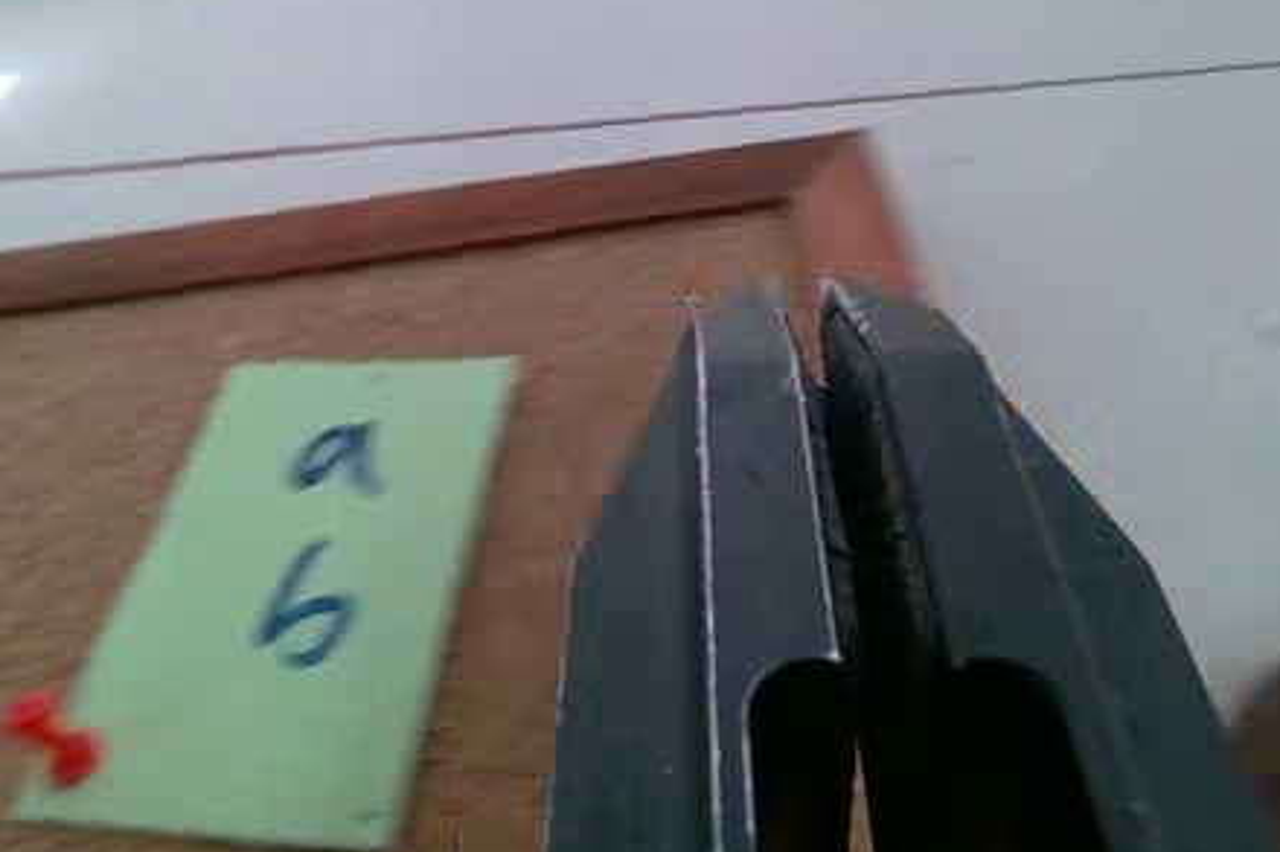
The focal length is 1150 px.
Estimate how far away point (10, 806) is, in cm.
14.9
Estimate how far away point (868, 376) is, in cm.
7.7
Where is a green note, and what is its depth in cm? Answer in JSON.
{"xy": [257, 681], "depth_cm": 15.8}
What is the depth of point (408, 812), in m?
0.14
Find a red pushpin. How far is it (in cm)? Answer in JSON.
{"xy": [30, 719], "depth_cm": 14.7}
